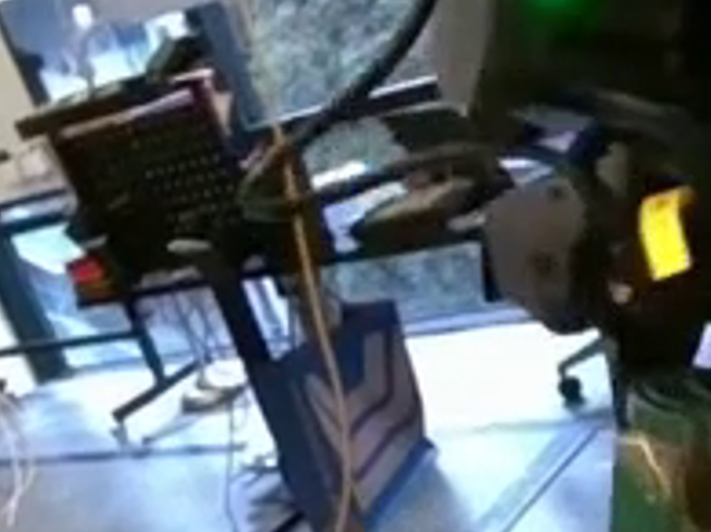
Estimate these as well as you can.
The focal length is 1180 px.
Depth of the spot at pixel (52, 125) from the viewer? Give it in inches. Roughly 101 inches.
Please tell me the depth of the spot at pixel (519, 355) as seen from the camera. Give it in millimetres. It's 3584 millimetres away.
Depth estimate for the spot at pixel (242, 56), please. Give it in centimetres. Close to 382 centimetres.
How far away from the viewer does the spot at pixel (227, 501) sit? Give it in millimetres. Depth: 3475 millimetres.
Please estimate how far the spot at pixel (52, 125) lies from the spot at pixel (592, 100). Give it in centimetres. Around 233 centimetres.
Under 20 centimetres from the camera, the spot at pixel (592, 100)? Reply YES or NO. NO
